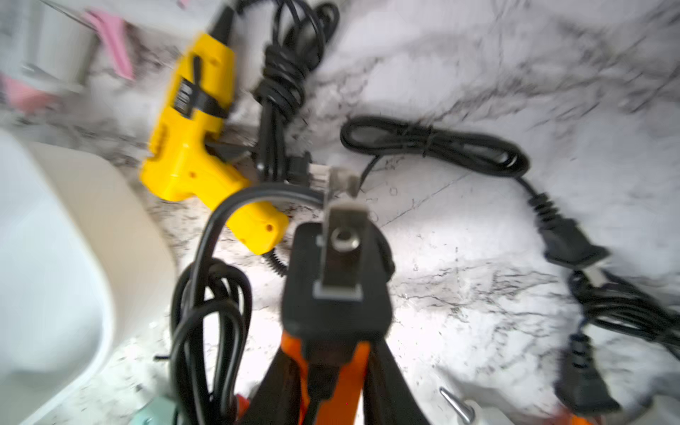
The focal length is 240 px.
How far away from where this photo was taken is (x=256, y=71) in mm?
168

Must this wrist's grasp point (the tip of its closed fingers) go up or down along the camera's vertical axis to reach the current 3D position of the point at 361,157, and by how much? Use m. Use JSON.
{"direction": "up", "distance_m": 0.082}

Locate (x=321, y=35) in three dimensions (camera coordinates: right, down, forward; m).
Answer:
(-0.006, -0.100, 0.150)

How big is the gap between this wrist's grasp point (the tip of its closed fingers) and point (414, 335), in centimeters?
9.9

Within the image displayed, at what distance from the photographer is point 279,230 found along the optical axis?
0.497ft

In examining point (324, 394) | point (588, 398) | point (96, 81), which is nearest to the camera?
point (324, 394)

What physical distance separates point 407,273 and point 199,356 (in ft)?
0.42

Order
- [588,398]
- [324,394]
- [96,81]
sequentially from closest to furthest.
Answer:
1. [324,394]
2. [588,398]
3. [96,81]

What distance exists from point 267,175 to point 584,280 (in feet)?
0.66

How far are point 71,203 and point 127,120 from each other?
0.07 meters

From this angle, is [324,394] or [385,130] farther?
[385,130]

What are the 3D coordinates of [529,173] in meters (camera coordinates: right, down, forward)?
(0.124, -0.019, 0.149)

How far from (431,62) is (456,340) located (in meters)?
0.17

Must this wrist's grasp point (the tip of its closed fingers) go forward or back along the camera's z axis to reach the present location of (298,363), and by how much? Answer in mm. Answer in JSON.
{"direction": "back", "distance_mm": 30}

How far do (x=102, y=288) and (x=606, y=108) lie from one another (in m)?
0.32

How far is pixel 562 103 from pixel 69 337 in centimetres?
41.0

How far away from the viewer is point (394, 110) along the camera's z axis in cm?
15.7

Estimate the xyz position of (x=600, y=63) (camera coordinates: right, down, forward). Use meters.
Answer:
(0.158, -0.078, 0.140)

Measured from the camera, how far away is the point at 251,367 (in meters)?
0.19

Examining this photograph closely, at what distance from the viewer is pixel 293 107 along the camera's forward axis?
149mm

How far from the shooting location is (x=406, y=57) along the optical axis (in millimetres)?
154

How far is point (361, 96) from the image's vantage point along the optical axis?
0.523 ft

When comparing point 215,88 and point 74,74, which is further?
point 74,74

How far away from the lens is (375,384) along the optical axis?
0.06 meters

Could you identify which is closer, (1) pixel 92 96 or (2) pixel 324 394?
(2) pixel 324 394

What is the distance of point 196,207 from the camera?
0.18 m

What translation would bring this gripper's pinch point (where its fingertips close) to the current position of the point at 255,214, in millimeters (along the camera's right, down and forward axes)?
(-49, -46, 55)
